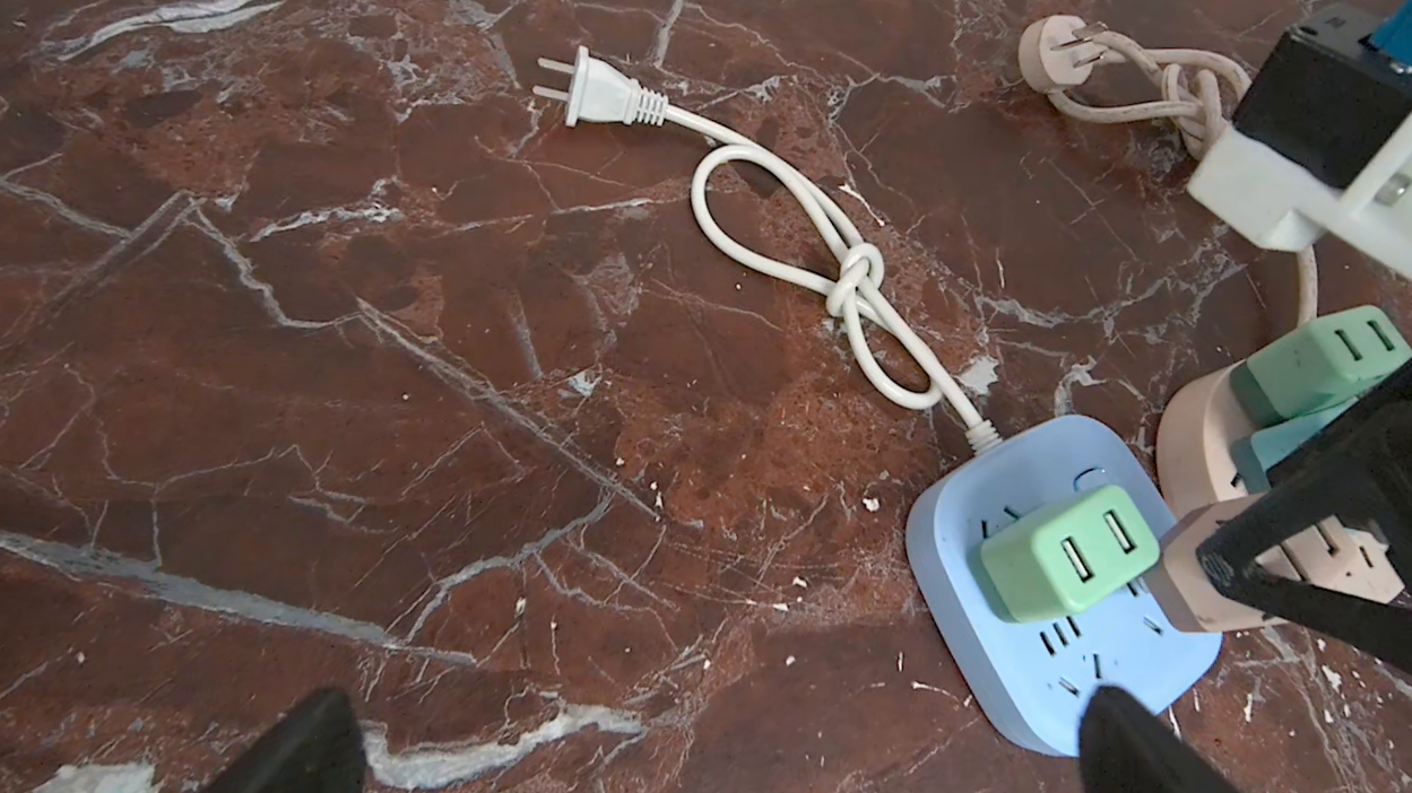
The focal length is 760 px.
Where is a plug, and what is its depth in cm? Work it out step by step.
Pixel: (1077, 547)
Edge pixels: (992, 598), (1142, 516)
Span in the image = sqrt((1142 - 992)^2 + (598 - 516)^2) = 171 px
True span: about 5.3 cm
Distance from the camera = focal length * true span / span in the image = 760 * 5.3 / 171 = 23.6 cm
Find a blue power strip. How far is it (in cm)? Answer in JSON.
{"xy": [1032, 669], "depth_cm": 26.2}
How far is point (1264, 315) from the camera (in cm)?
38.7
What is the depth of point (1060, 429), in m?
0.303
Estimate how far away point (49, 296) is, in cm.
27.6
